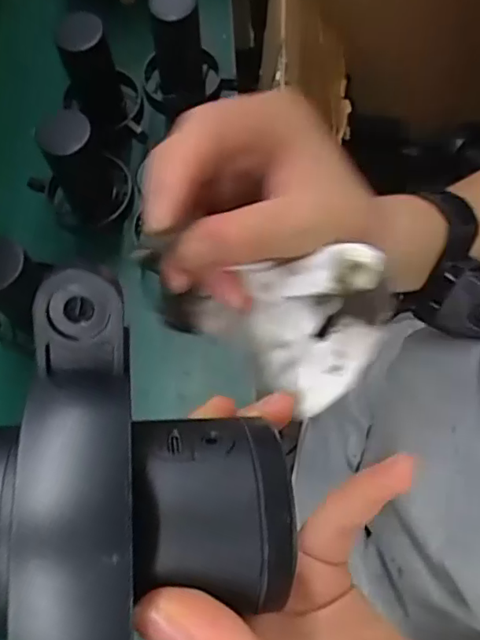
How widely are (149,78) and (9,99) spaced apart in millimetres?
398

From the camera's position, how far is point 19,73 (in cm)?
86.2

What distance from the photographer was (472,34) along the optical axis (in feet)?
2.643

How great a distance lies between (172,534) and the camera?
152 mm

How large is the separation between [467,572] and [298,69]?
559 millimetres

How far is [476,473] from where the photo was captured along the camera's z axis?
28.9 cm

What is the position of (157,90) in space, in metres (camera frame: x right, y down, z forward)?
(-0.097, -0.270, 0.636)

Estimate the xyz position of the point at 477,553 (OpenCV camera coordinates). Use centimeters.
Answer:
(10.1, 9.9, 25.2)

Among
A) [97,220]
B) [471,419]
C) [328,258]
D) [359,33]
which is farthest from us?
[359,33]

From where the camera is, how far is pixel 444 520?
0.294 meters

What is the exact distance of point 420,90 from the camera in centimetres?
93.5

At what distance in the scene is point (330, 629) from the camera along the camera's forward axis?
0.191m

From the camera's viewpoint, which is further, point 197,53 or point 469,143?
point 469,143

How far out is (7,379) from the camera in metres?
0.617

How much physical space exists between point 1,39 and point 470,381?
2.842 feet

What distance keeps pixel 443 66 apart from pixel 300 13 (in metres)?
0.408

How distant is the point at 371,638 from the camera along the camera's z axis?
0.197 metres

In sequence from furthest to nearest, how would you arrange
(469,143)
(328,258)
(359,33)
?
(469,143) > (359,33) > (328,258)

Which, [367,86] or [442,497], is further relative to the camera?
[367,86]

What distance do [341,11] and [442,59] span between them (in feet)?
0.786

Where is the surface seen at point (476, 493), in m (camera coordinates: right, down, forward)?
(0.112, 0.081, 0.278)

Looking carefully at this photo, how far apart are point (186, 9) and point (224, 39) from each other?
0.694ft

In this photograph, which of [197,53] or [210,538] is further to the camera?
[197,53]
